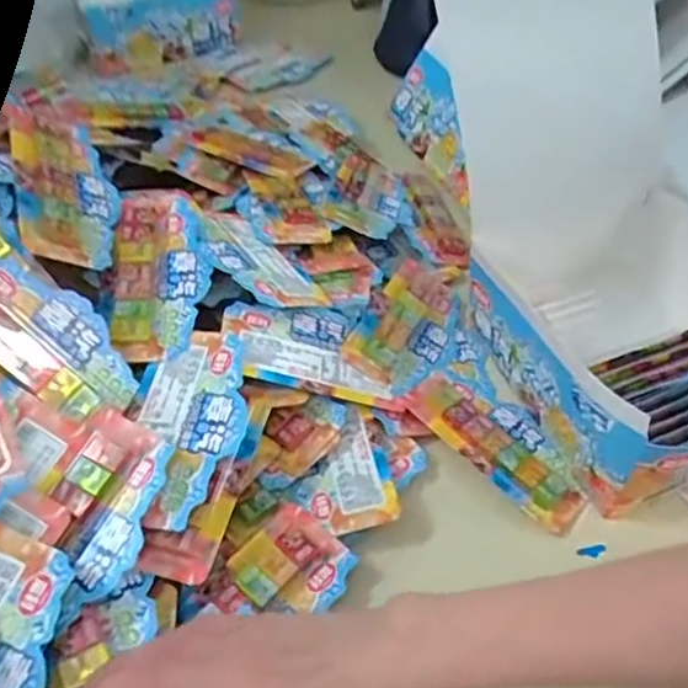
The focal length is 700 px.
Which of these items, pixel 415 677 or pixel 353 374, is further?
pixel 353 374

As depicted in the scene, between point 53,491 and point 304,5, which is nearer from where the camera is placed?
point 53,491

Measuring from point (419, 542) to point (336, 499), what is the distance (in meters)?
0.064

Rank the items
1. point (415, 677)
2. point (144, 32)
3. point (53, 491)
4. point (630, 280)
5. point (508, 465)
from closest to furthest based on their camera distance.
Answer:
point (415, 677) → point (53, 491) → point (508, 465) → point (630, 280) → point (144, 32)

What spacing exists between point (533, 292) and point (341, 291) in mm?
159

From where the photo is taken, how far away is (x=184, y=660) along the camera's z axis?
0.325m

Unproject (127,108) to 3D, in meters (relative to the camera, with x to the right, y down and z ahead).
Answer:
(-0.231, -0.251, 0.751)

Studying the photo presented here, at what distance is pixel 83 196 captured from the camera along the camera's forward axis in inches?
20.92

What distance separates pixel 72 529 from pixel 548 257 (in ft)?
1.371

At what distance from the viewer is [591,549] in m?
0.469

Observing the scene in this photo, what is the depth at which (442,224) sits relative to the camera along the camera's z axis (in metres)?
0.700

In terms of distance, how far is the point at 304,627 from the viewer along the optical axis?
352mm

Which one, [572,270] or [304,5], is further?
[304,5]

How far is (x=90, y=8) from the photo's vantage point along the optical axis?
0.882 meters

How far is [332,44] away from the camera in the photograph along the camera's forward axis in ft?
4.207

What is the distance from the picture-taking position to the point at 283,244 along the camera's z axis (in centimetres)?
59.1

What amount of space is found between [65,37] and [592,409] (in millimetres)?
814

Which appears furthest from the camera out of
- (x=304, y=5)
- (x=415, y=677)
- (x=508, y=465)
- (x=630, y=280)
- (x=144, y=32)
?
(x=304, y=5)

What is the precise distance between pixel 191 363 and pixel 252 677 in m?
0.229

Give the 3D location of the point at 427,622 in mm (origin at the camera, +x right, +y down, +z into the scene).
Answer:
(41, 138, 344)

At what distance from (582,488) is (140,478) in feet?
1.000

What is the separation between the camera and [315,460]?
1.624 feet

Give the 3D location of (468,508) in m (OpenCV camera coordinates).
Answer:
(0.087, 0.116, 0.487)
